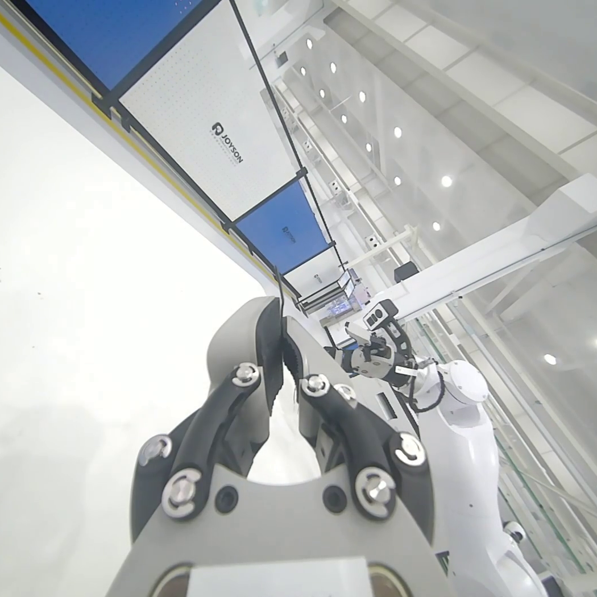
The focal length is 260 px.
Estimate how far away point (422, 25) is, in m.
3.77
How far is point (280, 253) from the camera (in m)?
3.34
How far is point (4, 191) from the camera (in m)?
0.23
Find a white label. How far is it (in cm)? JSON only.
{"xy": [323, 578], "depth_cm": 4.8}
